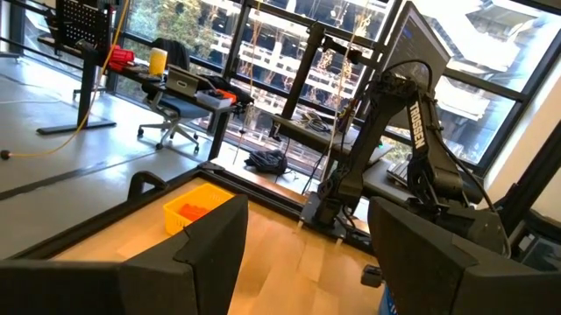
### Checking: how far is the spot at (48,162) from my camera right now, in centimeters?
about 214.5 cm

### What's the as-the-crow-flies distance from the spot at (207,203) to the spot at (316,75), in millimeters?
about 2957 mm

